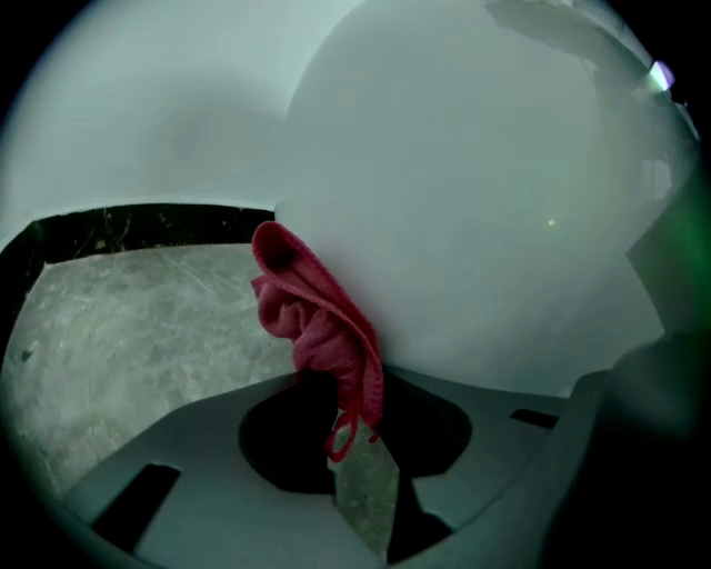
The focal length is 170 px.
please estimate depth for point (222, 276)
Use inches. Roughly 10.5 in
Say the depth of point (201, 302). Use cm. Roughly 20.6 cm
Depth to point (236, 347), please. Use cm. Roughly 18.7 cm
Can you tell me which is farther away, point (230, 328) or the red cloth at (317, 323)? Point (230, 328)
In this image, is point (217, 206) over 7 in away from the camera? Yes
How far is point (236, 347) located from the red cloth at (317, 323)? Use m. Roughly 0.173 m
